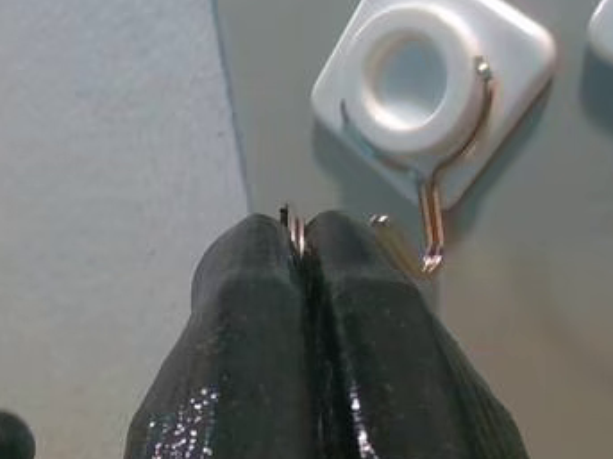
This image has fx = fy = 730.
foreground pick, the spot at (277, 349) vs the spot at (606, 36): The spot at (277, 349)
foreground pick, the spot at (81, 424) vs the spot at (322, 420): The spot at (322, 420)
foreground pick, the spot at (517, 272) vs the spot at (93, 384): The spot at (517, 272)
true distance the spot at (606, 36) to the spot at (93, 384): 19 centimeters
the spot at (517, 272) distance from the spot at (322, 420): 8 centimeters
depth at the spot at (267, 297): 7 centimeters
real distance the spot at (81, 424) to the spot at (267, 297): 20 centimeters
